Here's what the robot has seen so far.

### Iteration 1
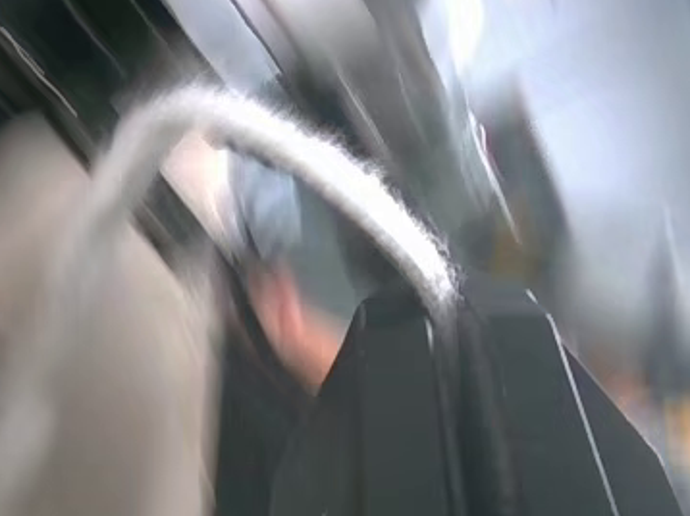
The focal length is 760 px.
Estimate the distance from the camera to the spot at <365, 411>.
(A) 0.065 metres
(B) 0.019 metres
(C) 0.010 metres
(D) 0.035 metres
(A) 0.065 metres
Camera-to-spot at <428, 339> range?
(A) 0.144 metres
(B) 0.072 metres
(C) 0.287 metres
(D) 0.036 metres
(B) 0.072 metres

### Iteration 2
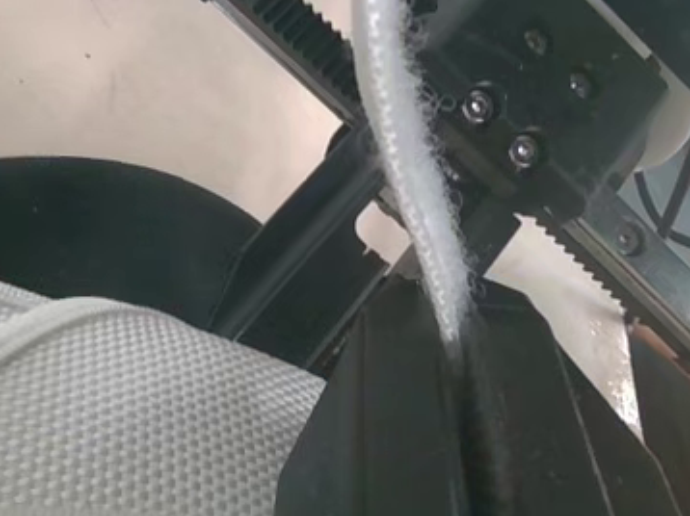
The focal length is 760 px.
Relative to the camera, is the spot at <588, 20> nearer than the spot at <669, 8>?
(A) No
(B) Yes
(A) No
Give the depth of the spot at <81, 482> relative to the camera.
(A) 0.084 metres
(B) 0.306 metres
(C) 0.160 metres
(A) 0.084 metres

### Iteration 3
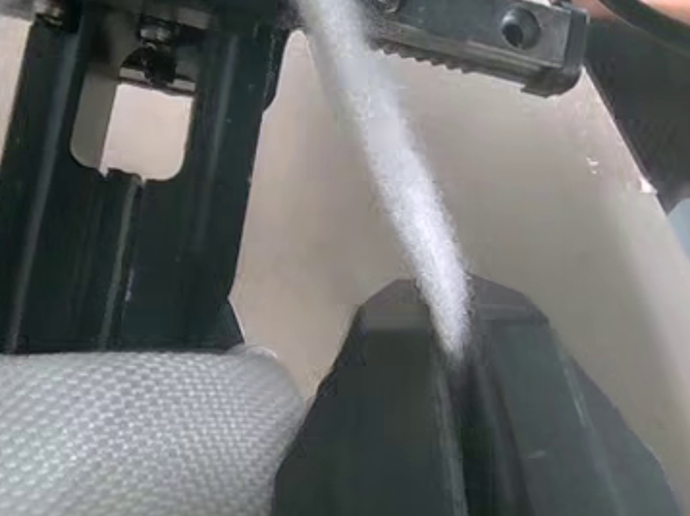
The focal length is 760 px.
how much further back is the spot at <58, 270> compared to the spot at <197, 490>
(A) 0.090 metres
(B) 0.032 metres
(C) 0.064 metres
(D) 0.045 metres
(B) 0.032 metres

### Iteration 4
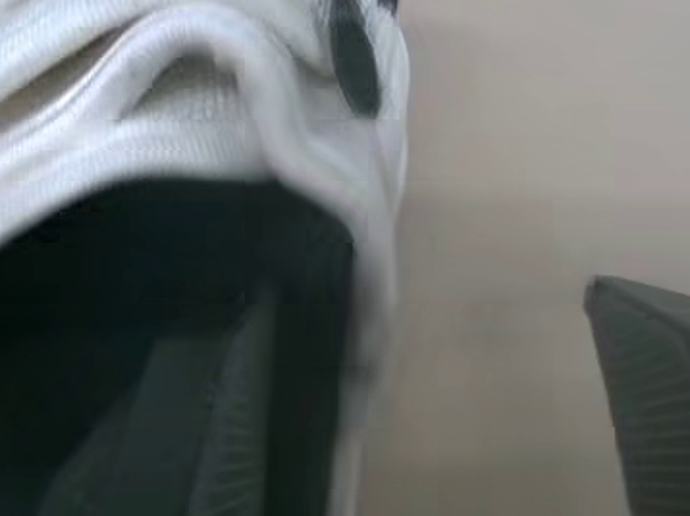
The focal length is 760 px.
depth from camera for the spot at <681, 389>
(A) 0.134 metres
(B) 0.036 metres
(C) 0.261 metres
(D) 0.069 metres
(D) 0.069 metres
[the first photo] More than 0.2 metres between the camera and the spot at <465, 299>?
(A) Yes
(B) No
(B) No
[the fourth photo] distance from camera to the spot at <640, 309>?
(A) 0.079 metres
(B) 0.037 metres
(A) 0.079 metres
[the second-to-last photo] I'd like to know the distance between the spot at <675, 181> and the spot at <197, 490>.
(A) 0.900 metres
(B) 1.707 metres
(A) 0.900 metres
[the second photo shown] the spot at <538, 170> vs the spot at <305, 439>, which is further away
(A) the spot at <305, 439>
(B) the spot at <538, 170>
(B) the spot at <538, 170>
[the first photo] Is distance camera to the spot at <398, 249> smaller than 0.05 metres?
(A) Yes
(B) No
(B) No
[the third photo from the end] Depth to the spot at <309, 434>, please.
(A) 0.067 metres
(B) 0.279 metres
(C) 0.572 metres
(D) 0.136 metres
(A) 0.067 metres
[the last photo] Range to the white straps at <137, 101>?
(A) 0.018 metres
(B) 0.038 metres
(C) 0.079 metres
(C) 0.079 metres
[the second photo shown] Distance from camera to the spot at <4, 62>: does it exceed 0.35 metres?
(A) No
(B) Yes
(A) No
